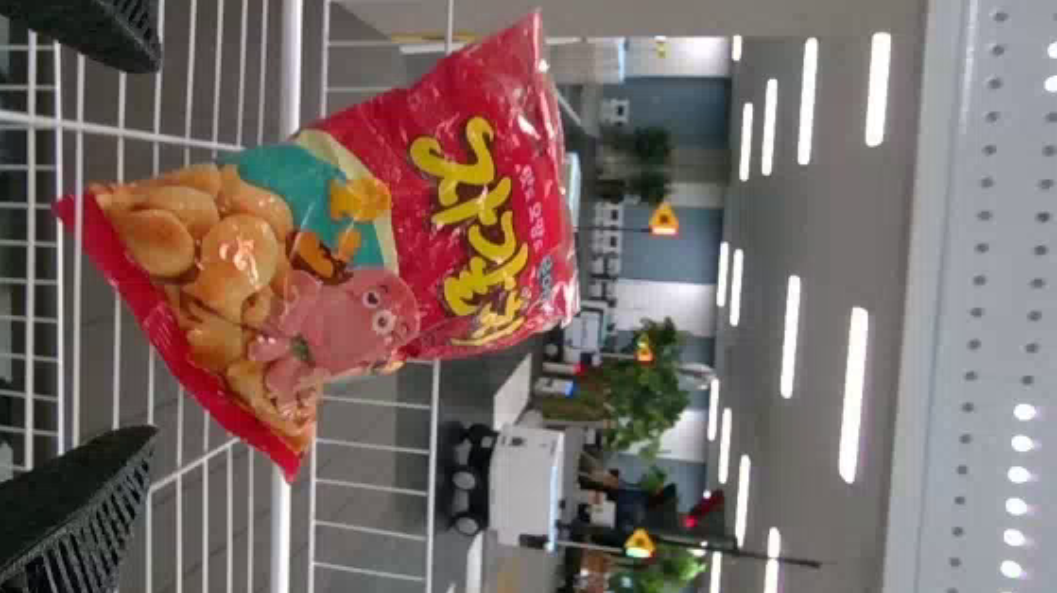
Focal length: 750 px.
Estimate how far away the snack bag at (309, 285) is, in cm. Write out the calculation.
True size ≈ 20.7 cm
Endpoints: (155, 346), (560, 188)
Apparent size = √((560 - 155)² + (346 - 188)²) = 435 px
Distance = focal length × true size / apparent size = 750 × 20.7 / 435 = 35.7 cm
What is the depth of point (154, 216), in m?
0.295
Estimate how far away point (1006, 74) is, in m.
0.357
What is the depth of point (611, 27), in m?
2.000
